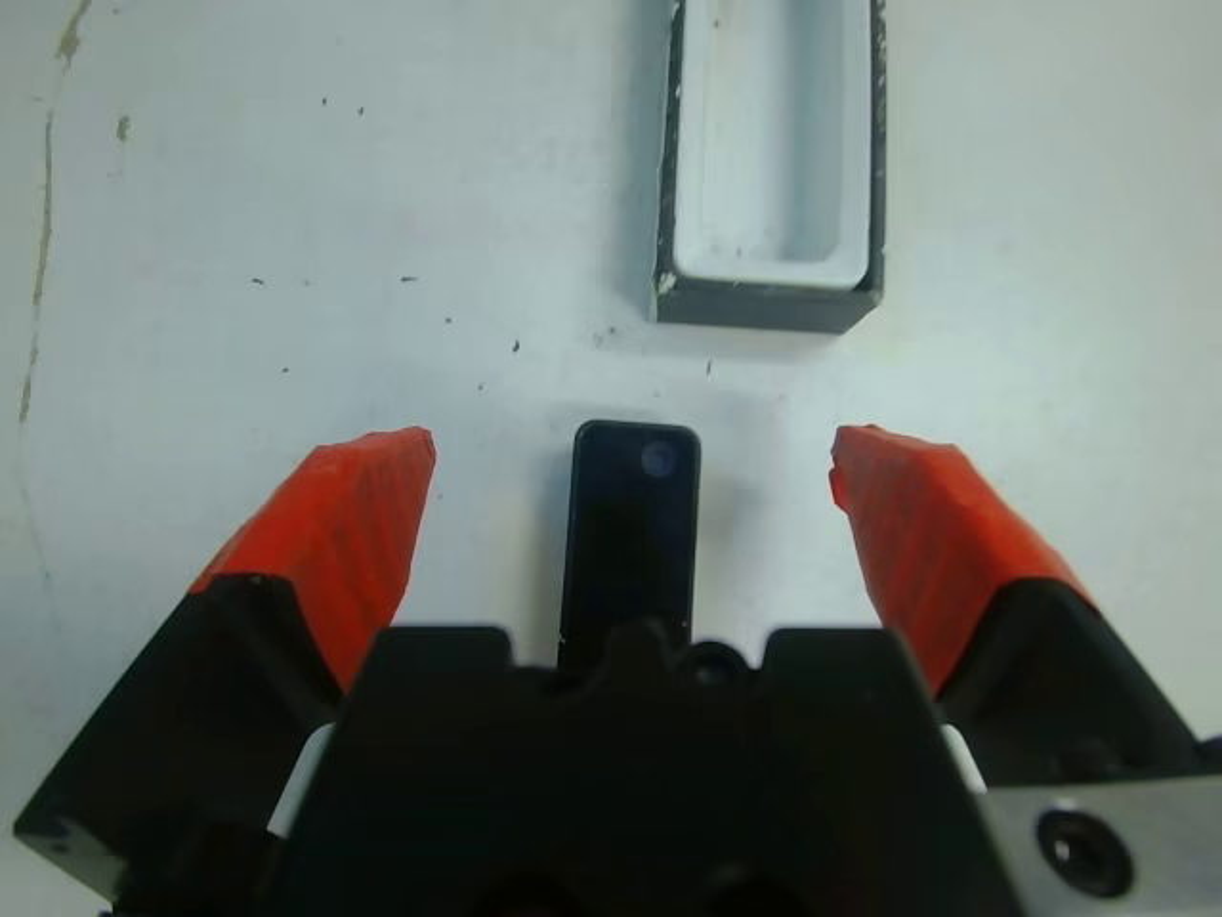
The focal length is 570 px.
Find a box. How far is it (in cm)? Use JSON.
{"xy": [762, 300], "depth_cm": 12.3}
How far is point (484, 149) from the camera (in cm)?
14.0
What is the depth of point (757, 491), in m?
0.136
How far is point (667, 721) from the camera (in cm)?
5.2
